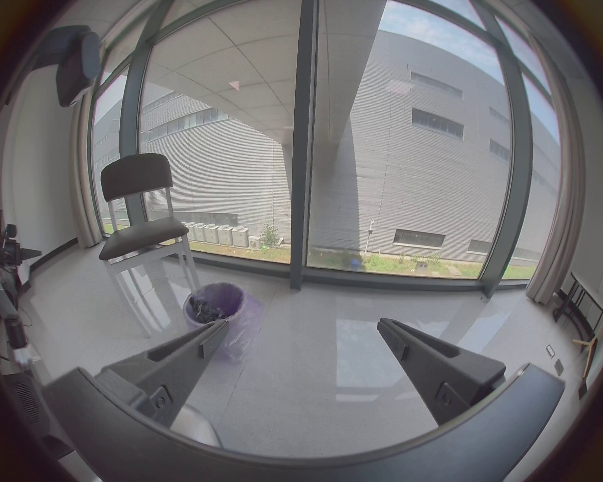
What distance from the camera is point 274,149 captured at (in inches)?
31.98

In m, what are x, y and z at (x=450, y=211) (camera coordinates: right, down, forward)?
(0.895, -0.182, 0.755)

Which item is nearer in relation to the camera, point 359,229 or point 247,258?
point 359,229

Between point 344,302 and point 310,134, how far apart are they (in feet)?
2.852

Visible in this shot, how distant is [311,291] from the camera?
0.932 meters

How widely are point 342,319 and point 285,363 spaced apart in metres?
0.347

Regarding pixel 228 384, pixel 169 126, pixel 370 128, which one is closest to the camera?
pixel 228 384

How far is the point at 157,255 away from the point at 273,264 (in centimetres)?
68.2

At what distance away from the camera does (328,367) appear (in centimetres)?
51.8

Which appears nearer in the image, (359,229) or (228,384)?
(228,384)

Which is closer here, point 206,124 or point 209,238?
point 206,124

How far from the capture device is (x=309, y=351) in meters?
0.582

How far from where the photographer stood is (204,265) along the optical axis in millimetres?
1118

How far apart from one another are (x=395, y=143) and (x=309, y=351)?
3.487 feet

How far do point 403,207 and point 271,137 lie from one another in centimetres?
82.4

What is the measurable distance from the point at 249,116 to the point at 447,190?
120.5 cm

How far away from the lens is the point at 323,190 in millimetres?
856

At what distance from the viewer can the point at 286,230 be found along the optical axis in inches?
38.87

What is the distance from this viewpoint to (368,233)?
0.905 m

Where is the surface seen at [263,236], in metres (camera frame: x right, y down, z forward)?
(-0.238, -0.031, 1.027)

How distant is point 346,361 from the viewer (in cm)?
53.6

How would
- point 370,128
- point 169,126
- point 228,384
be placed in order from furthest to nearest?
point 169,126
point 370,128
point 228,384

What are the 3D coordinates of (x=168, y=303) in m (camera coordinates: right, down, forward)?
(-0.743, 0.350, 0.724)
